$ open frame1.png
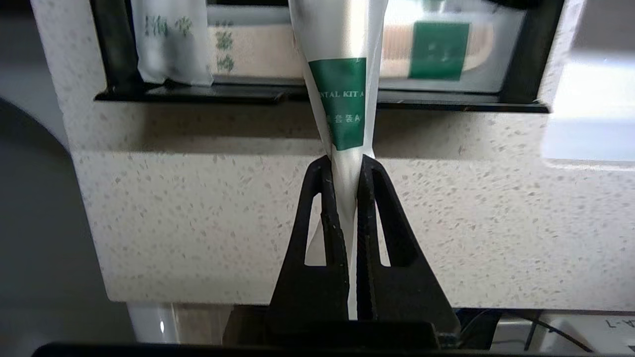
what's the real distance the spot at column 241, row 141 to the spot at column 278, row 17 0.079 metres.
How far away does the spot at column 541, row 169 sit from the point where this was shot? 0.223 metres.
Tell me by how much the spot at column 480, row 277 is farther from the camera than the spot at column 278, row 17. 0.089 metres.
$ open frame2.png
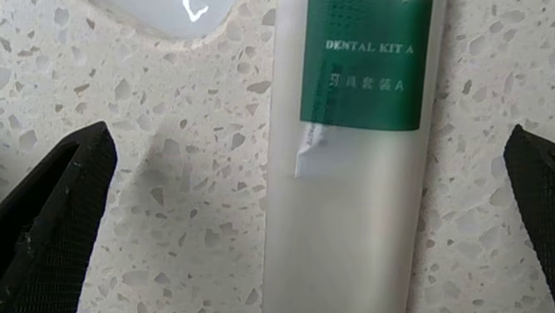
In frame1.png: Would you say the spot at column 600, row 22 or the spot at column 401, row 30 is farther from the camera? The spot at column 600, row 22.
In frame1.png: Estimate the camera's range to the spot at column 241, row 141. 0.210 metres.
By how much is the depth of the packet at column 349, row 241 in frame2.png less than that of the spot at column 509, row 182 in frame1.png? 0.100 metres.
